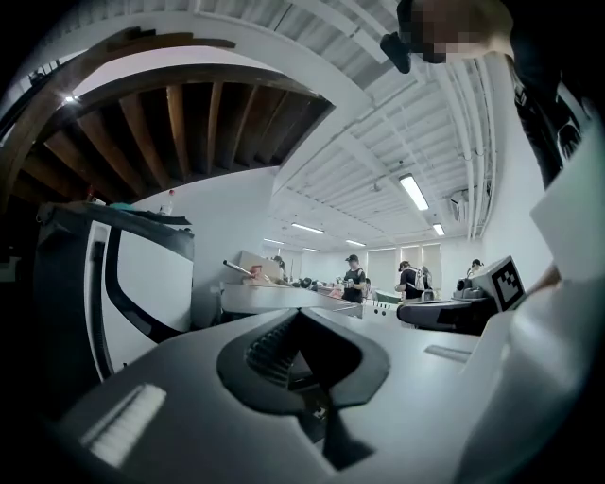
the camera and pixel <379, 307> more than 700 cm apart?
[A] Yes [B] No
[B] No

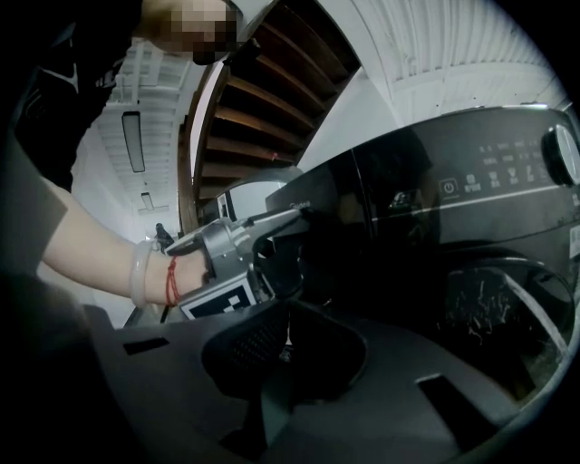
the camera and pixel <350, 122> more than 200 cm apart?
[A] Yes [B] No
[B] No

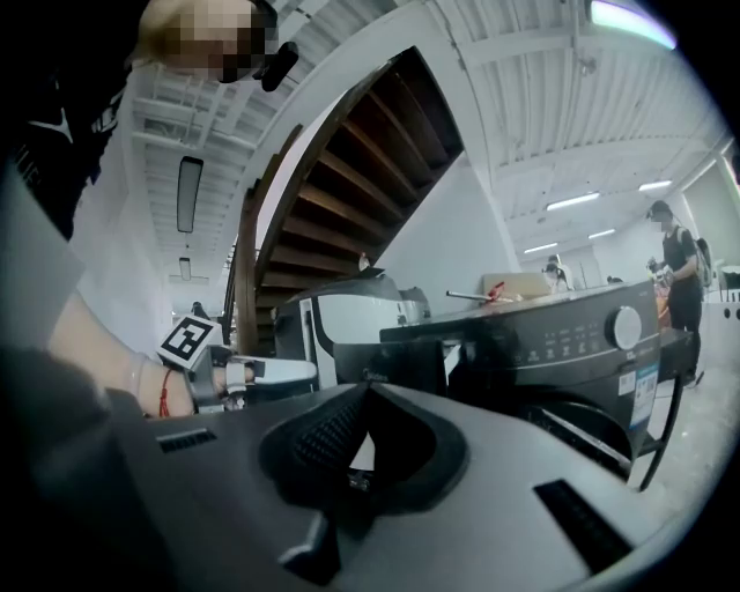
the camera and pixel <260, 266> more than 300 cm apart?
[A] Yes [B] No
[B] No

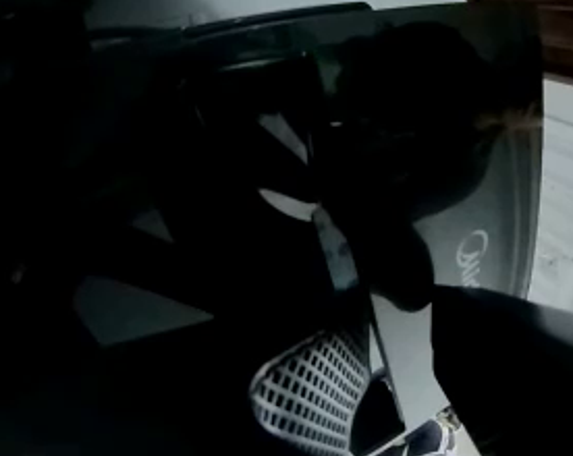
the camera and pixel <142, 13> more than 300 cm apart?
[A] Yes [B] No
[B] No

